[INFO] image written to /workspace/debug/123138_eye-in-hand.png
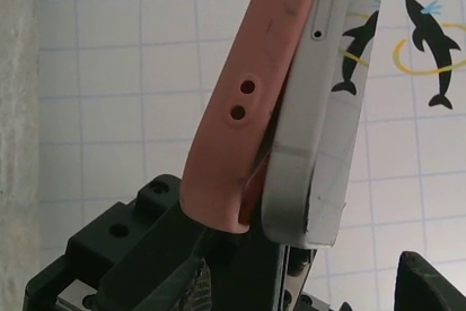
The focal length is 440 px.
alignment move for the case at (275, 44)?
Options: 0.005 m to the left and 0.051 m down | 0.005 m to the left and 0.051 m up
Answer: 0.005 m to the left and 0.051 m up
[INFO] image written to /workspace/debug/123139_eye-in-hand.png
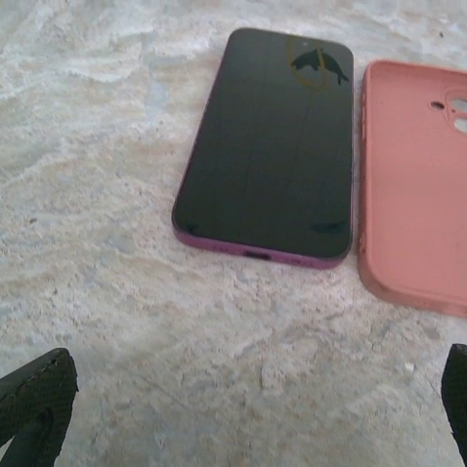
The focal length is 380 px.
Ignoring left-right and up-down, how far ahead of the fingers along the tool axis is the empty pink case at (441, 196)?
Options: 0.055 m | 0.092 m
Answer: 0.092 m
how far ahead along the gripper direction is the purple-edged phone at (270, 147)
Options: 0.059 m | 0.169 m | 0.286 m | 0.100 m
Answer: 0.100 m
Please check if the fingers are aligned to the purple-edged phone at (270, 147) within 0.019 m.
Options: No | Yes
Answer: No
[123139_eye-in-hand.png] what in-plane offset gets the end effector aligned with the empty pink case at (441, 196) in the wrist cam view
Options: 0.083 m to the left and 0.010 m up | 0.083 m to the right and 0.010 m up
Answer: 0.083 m to the right and 0.010 m up
